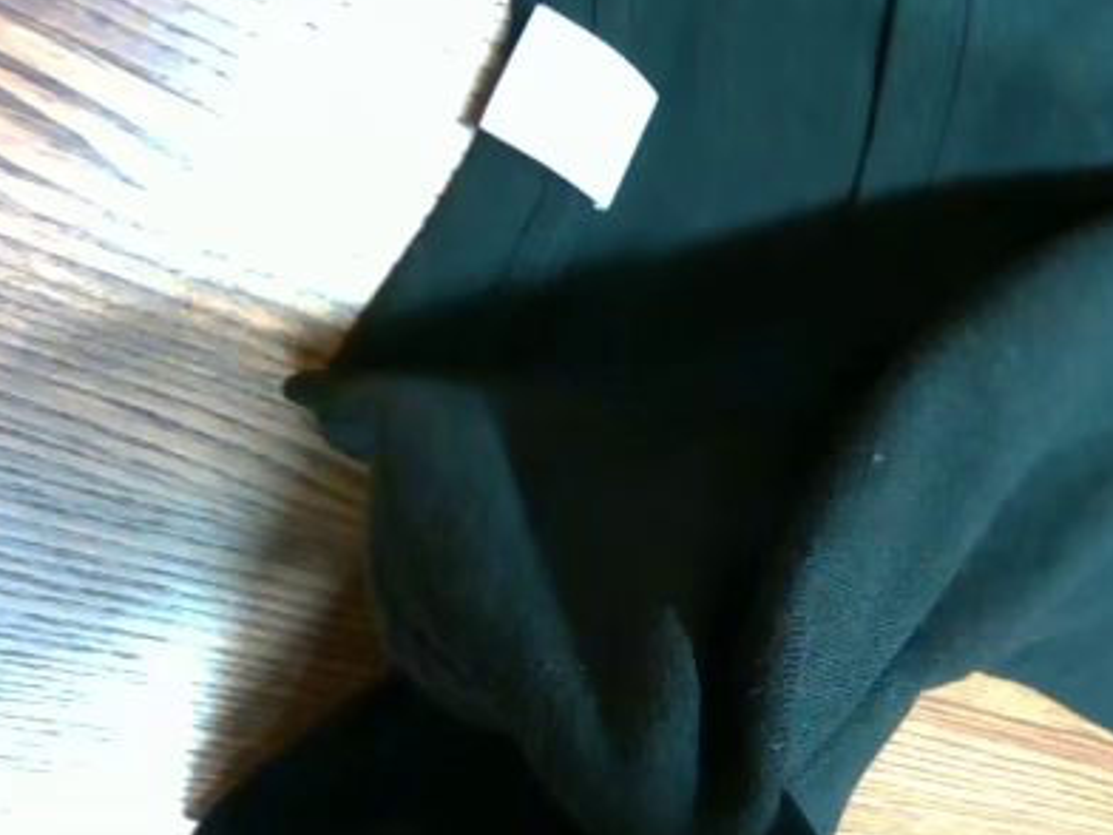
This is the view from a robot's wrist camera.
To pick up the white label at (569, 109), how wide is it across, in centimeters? 3.0 centimeters
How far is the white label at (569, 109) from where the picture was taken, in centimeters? 18.9 centimeters
